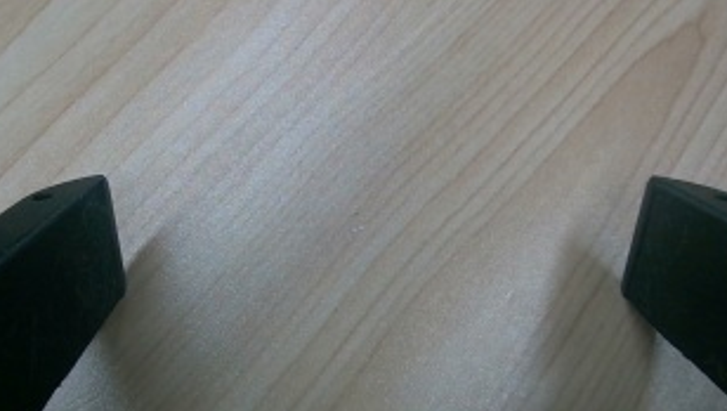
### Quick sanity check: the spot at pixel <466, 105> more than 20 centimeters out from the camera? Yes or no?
No

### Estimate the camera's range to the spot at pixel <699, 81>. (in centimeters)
Roughly 11.8 centimeters from the viewpoint.

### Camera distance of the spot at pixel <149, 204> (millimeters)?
Somewhere near 99 millimeters.

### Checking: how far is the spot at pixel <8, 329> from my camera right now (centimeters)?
It's about 5.6 centimeters away.

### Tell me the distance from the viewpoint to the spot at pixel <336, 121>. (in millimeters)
The camera is 108 millimeters from the spot at pixel <336, 121>.

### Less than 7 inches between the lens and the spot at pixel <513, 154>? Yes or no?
Yes

